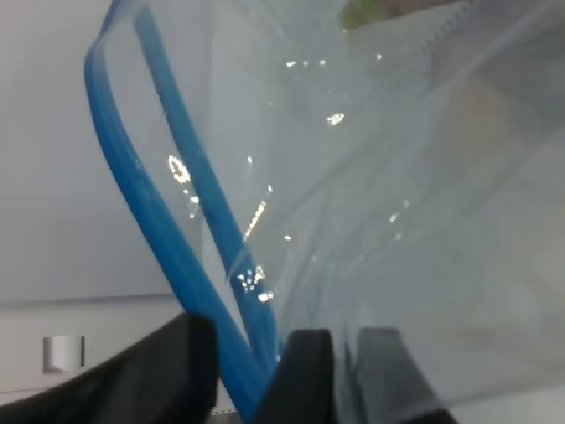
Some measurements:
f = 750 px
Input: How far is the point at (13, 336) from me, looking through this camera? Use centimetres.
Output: Its depth is about 137.6 cm.
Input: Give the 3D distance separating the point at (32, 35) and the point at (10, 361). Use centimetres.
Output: The distance is about 80.5 cm.
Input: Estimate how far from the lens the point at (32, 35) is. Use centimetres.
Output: It's roughly 75.8 cm from the lens.
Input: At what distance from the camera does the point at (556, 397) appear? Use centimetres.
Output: Maybe 27.2 cm.
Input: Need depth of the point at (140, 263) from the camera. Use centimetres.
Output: 90.0 cm, roughly.
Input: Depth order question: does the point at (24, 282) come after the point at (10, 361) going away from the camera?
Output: nope
